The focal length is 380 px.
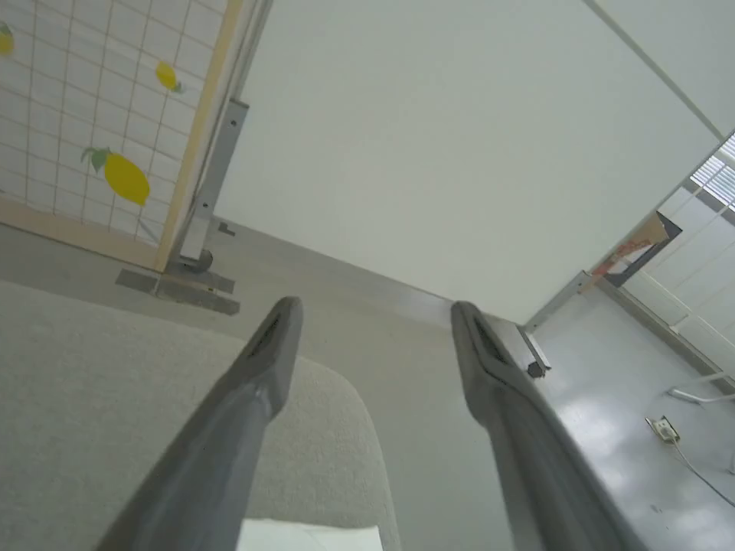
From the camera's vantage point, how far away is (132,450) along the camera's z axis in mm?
246

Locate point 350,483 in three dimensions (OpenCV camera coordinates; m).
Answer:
(-0.014, 0.181, 0.325)

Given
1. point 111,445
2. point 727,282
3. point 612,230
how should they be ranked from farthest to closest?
point 727,282 > point 612,230 > point 111,445

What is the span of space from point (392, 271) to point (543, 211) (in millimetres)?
463

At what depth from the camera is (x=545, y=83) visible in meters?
0.850

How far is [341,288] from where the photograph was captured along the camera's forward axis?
114.1 centimetres

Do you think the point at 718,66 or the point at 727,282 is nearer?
the point at 718,66

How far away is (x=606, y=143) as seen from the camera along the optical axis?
3.142 ft

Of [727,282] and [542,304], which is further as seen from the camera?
[727,282]

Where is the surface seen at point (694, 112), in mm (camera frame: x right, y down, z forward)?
(819, -409, 918)

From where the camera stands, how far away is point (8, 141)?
62.1 cm

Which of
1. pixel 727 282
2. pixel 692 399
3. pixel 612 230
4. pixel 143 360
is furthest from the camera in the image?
pixel 727 282

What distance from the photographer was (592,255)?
1.195 m

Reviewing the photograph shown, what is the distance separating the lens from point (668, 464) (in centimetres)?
136.1

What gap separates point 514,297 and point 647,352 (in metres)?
1.470

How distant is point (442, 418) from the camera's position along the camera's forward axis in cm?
96.2

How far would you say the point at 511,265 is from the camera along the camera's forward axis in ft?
3.914

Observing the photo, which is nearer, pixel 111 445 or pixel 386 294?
pixel 111 445

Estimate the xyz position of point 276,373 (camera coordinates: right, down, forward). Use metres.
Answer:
(-0.020, 0.022, 0.084)

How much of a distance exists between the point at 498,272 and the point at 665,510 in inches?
35.78

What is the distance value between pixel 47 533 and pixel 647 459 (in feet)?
5.591

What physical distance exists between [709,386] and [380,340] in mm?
2401

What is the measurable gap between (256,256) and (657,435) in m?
1.681
